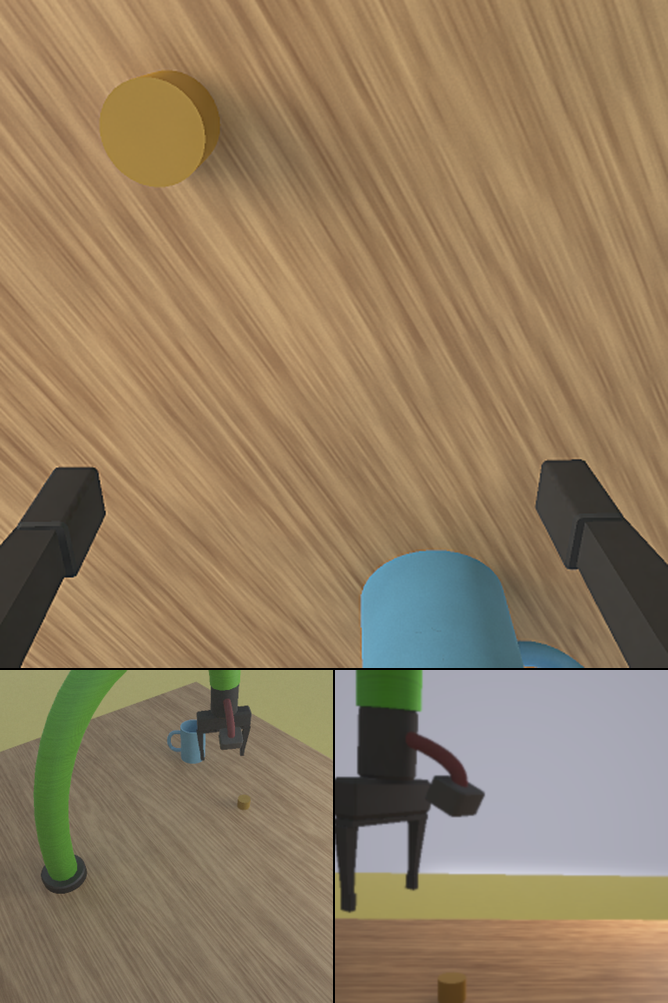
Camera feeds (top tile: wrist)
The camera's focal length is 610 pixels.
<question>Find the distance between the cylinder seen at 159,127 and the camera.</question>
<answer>Its depth is about 170 mm.</answer>
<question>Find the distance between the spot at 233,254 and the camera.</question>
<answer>Its depth is about 211 mm.</answer>
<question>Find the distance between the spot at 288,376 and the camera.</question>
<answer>Its depth is about 233 mm.</answer>
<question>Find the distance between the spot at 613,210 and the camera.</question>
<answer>Its depth is about 201 mm.</answer>
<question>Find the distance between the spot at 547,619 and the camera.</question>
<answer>Its depth is about 293 mm.</answer>
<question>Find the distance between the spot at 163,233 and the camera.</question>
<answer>Its depth is about 208 mm.</answer>
